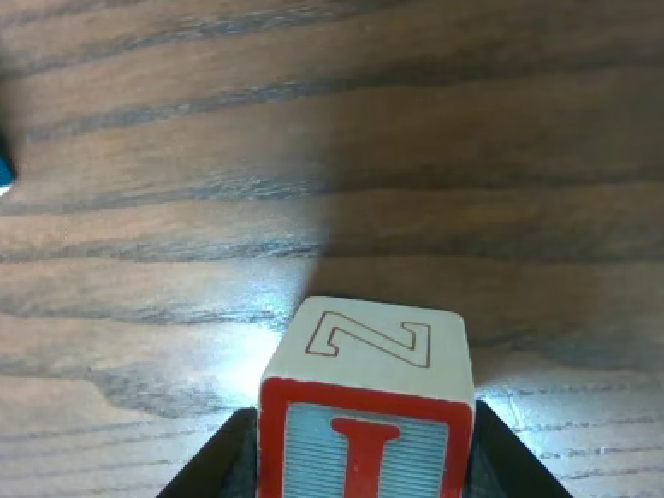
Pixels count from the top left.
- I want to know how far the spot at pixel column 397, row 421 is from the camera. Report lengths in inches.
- 2.9 in
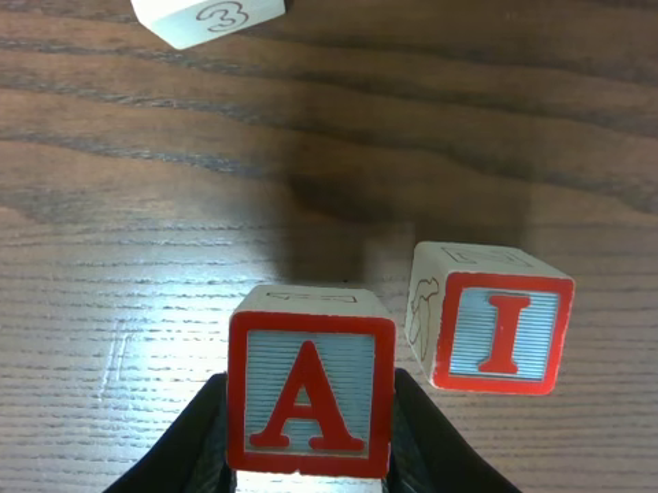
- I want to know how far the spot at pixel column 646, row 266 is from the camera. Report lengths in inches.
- 5.3 in
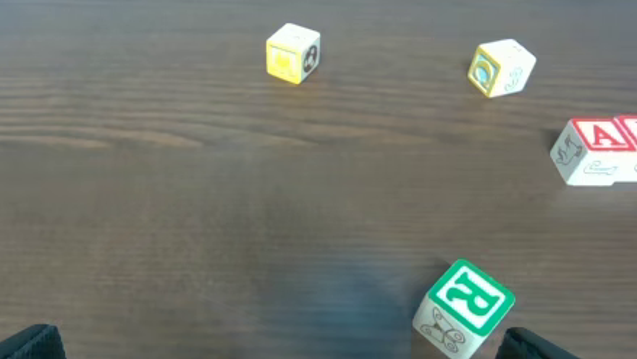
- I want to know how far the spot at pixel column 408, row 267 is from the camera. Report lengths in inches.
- 10.2 in
